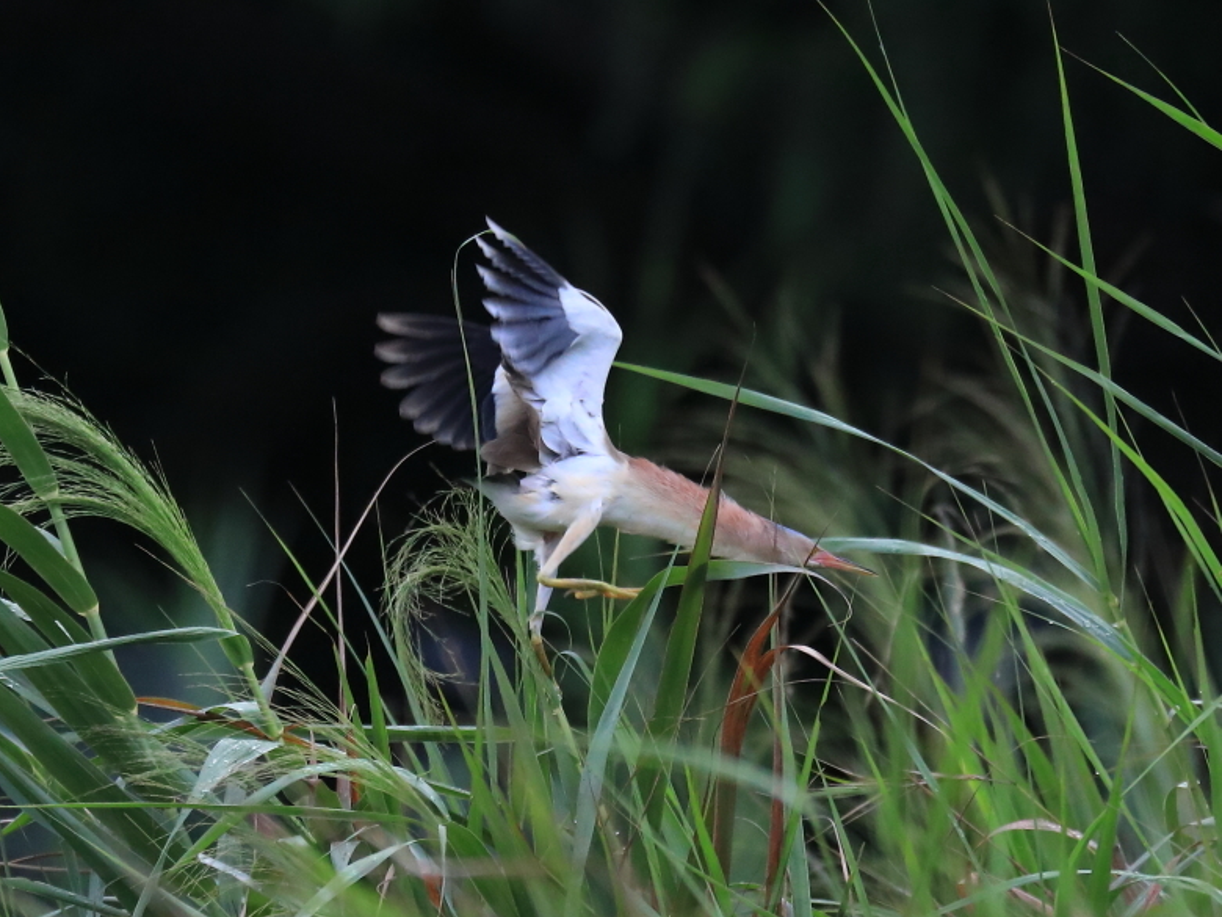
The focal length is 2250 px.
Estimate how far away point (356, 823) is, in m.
1.53
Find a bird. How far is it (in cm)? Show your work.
Location: (553, 425)
Opposite edges: (379, 314), (867, 574)
Span in pixels = √((867 − 379)² + (574 − 314)²) = 553 px
True span ≈ 45.0 cm
Depth = focal length × true span / span in pixels = 2250 × 45.0 / 553 = 183.1 cm
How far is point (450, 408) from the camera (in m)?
2.04
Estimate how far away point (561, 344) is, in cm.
184.0
